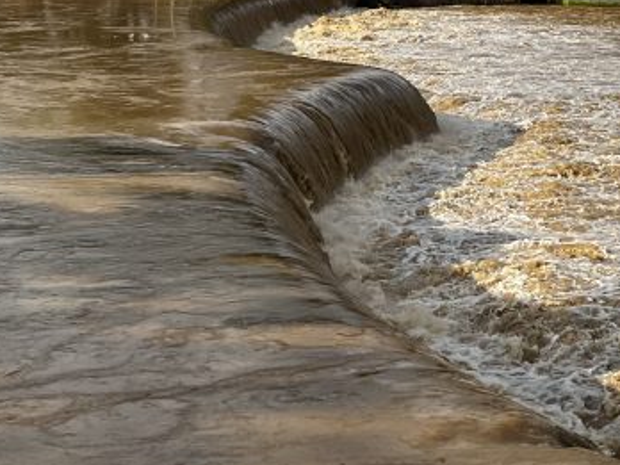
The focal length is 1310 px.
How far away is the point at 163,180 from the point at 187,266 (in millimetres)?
4058

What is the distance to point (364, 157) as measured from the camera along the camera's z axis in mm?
23970

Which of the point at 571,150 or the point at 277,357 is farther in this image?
the point at 571,150

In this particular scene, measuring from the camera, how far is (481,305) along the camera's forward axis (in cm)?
1586

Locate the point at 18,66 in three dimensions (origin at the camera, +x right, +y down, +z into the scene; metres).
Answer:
(-7.05, -4.02, 31.71)

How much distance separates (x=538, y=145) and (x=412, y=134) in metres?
2.61

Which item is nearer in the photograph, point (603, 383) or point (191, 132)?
point (603, 383)

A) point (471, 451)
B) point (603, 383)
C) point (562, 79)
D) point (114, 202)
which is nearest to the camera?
point (471, 451)

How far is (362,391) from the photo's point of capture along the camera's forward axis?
37.4 feet

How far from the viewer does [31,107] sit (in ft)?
82.1

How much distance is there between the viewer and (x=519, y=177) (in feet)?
75.2

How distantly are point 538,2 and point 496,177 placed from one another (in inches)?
1574

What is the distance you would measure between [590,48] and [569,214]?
2225cm

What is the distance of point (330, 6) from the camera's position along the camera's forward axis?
5513 centimetres

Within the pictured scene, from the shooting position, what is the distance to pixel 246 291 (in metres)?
13.8

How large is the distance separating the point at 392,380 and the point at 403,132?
1506cm

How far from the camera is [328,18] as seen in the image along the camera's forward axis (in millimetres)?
51944

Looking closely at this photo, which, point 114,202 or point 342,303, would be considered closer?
point 342,303

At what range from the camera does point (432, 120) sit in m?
27.7

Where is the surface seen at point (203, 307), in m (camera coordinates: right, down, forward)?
(-1.07, 0.75, 13.28)

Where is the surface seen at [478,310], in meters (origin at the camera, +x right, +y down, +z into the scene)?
(2.02, 0.94, 15.71)

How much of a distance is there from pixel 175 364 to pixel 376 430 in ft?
7.30

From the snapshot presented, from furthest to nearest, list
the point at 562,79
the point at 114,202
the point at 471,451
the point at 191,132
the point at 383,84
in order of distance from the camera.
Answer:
the point at 562,79 > the point at 383,84 > the point at 191,132 > the point at 114,202 > the point at 471,451
